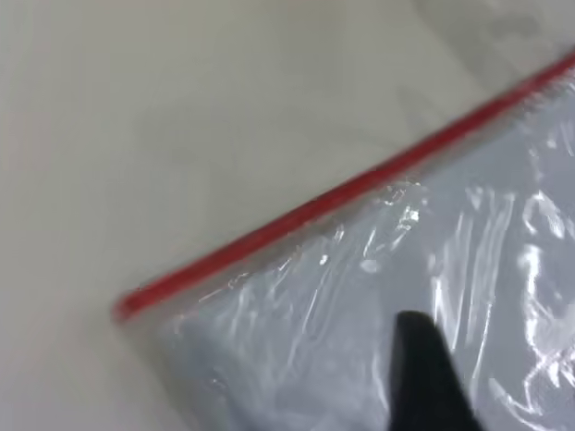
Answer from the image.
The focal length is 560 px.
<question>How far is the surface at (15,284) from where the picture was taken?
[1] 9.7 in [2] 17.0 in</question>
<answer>1</answer>
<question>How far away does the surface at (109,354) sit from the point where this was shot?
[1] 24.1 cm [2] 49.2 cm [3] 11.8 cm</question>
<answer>1</answer>
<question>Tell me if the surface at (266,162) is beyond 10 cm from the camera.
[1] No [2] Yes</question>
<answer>2</answer>
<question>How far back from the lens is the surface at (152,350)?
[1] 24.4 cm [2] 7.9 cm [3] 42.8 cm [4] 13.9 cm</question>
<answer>1</answer>
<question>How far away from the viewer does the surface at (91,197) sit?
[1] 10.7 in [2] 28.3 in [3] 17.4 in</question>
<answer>1</answer>
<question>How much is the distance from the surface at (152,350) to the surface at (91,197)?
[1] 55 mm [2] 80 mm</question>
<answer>2</answer>
